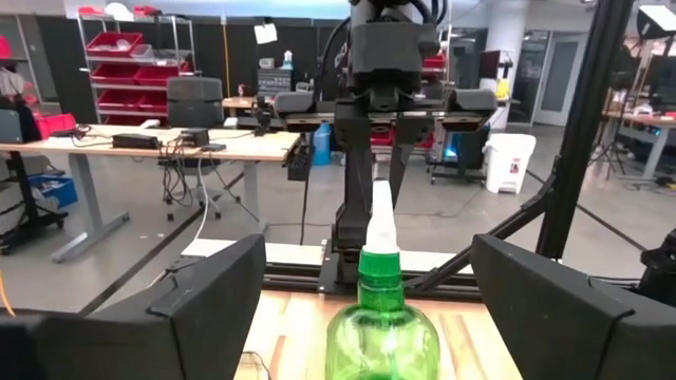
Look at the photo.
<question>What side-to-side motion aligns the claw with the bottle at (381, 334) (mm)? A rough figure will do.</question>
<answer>right 17 mm</answer>
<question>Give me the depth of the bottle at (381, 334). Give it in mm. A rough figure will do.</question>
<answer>~228 mm</answer>
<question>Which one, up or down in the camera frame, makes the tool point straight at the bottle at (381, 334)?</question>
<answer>down</answer>
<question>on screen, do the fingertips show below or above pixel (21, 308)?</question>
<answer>above</answer>
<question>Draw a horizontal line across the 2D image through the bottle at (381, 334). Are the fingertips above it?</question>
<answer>yes</answer>
